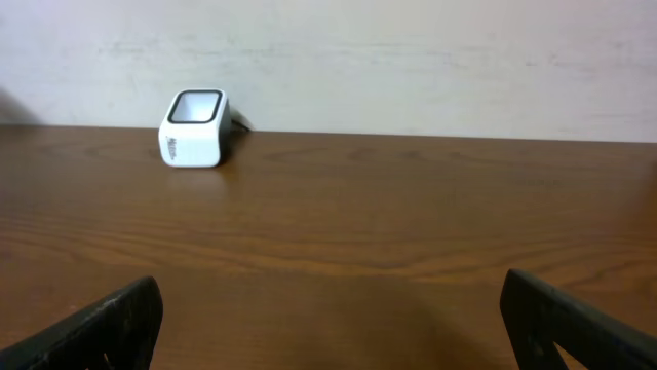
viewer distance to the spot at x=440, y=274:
0.316 meters
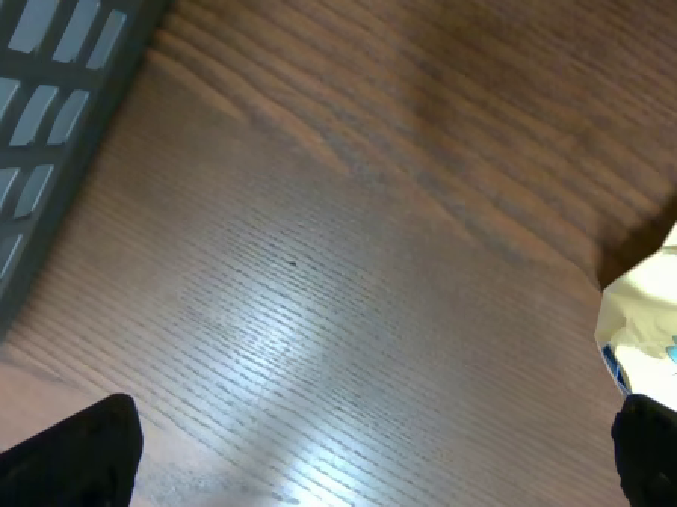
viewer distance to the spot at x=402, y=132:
0.245 meters
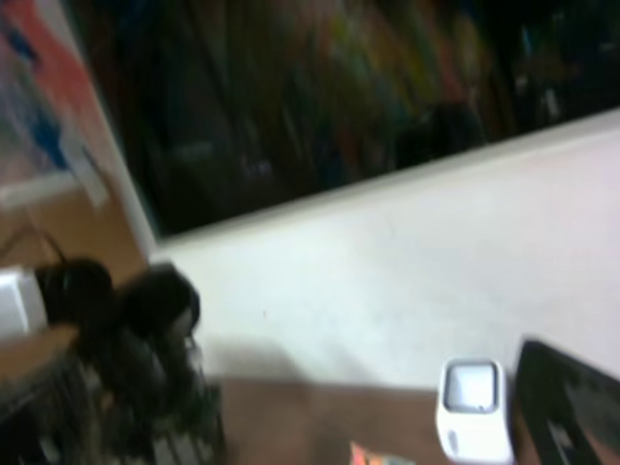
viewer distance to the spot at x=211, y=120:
1.030 meters
